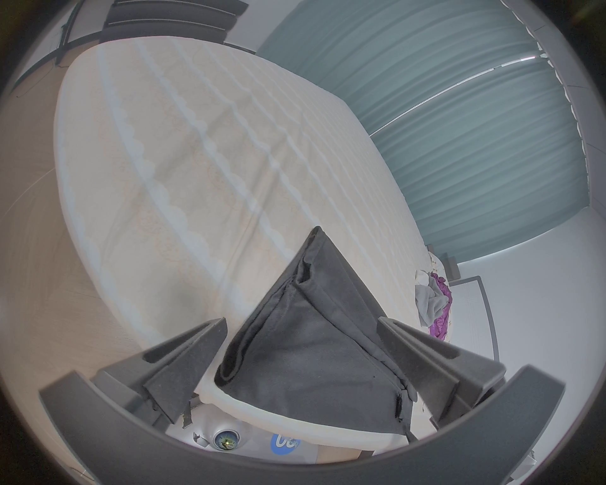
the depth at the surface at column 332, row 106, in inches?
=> 25.6
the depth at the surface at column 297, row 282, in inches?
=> 7.1
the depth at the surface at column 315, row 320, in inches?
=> 7.0
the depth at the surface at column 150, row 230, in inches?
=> 4.0
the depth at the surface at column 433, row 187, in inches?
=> 50.7
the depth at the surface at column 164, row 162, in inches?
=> 4.6
